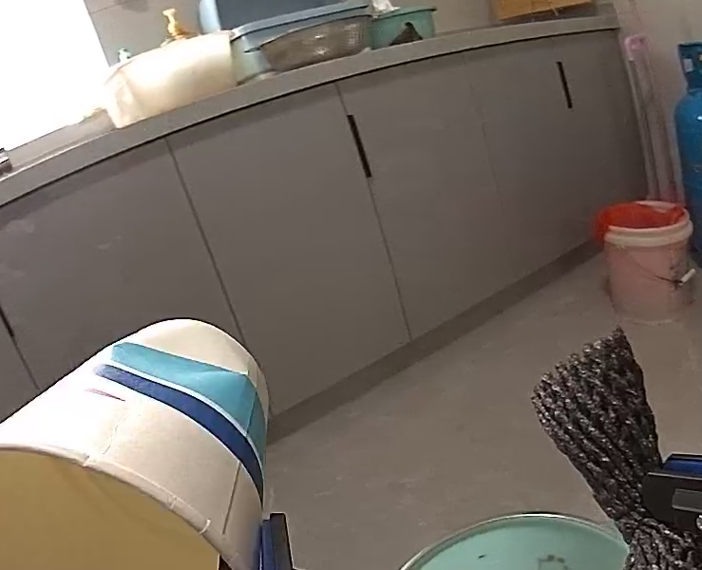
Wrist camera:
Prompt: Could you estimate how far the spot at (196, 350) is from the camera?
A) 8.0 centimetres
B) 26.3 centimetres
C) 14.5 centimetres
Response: C) 14.5 centimetres

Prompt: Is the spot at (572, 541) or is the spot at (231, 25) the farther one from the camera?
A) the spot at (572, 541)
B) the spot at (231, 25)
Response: B) the spot at (231, 25)

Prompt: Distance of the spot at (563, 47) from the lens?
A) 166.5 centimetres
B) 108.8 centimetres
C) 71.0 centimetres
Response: A) 166.5 centimetres

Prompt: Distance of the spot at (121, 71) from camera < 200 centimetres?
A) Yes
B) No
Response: A) Yes

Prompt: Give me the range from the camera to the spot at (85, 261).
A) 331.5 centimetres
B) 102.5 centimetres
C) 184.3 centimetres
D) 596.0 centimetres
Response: B) 102.5 centimetres

